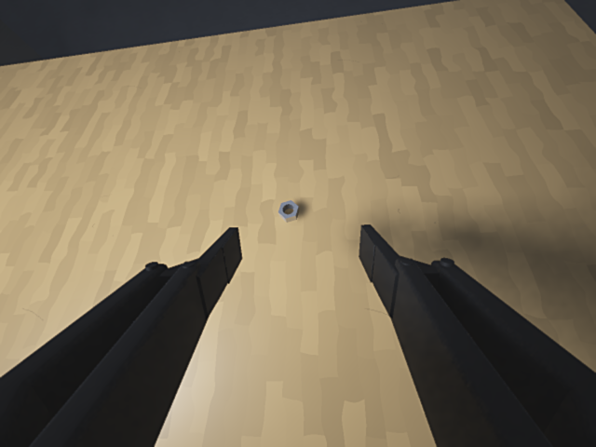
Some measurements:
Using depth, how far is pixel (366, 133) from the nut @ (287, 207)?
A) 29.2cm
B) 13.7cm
B

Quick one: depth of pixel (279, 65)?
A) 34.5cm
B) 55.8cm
A

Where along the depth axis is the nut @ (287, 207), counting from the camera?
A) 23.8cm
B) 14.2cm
A

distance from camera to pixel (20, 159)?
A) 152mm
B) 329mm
B

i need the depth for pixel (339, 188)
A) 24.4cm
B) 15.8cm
A

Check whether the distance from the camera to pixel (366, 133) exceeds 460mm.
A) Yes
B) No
B

